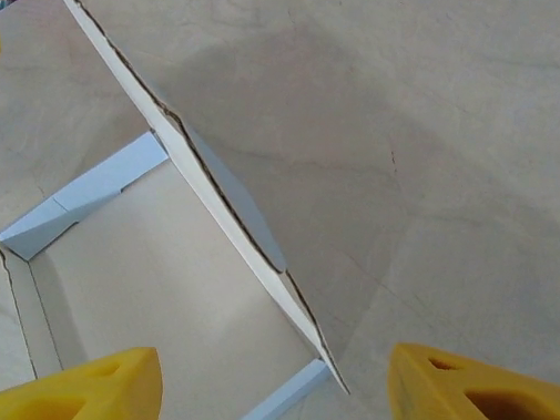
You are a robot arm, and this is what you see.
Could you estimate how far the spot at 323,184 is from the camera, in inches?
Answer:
11.2
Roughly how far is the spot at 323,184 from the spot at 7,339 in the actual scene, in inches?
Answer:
9.1
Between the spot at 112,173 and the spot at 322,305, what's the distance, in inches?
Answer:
6.9
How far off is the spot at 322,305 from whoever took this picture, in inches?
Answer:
9.6
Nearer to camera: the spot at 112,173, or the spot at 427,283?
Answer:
spot at 427,283
